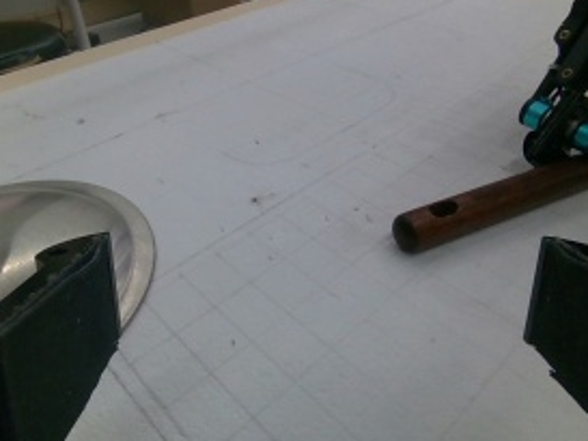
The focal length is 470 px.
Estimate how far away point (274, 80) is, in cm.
36.6
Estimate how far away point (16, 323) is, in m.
0.063
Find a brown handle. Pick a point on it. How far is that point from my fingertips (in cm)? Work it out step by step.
Where the fingertips would meet: at (315, 263), depth ≈ 11.4 cm
Brown handle: at (479, 207), depth ≈ 21.8 cm
Ahead = object depth - fingertip depth = 21.8 - 11.4 = 10.4 cm
Right of the fingertips ≈ 8.5 cm
Down from the fingertips ≈ -1.9 cm
Distance = √(ahead² + right² + down²) = √(10.4² + 8.5² + (-1.9)²) = 13.6 cm
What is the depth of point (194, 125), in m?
0.316
